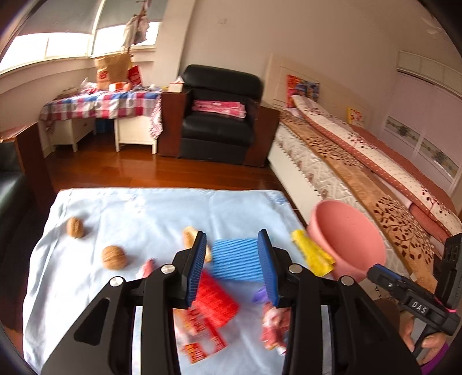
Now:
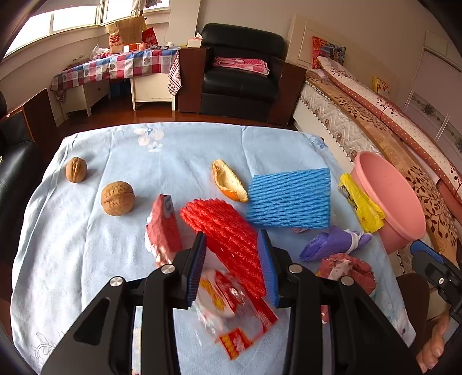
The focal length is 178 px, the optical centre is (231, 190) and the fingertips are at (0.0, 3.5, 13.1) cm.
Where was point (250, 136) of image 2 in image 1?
[216, 201]
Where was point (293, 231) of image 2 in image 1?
[247, 281]
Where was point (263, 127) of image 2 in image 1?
[228, 191]
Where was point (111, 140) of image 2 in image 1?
[102, 203]
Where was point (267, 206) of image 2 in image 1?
[225, 265]
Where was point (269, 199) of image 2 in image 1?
[226, 260]
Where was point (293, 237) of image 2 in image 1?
[247, 286]
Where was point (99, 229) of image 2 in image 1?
[101, 279]
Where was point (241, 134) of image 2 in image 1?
[209, 200]
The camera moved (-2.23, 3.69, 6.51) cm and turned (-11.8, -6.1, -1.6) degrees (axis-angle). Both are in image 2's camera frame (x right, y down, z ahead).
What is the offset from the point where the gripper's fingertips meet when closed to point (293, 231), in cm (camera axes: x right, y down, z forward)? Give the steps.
Same point in image 1: (247, 281)
Lens distortion: too large to triangulate
Estimated depth ≈ 18.5 cm
Right of the camera ≈ 6.9 cm
Down from the camera ≈ 4.5 cm
Offset = (right, down, depth) − fingertips = (6.9, 4.5, 18.5) − (0.0, 3.5, 13.1) = (6.9, 1.0, 5.4) cm
Would the fingertips close on that exact spot? no
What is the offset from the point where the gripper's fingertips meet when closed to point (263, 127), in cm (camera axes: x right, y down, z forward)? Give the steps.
Same point in image 1: (228, 191)
Lens distortion: too large to triangulate
Estimated depth ≈ 29.2 cm
Right of the camera ≈ 5.5 cm
Down from the camera ≈ -10.9 cm
Offset = (right, down, depth) − fingertips = (5.5, -10.9, 29.2) − (0.0, 3.5, 13.1) = (5.5, -14.4, 16.1) cm
Would the fingertips close on that exact spot? no
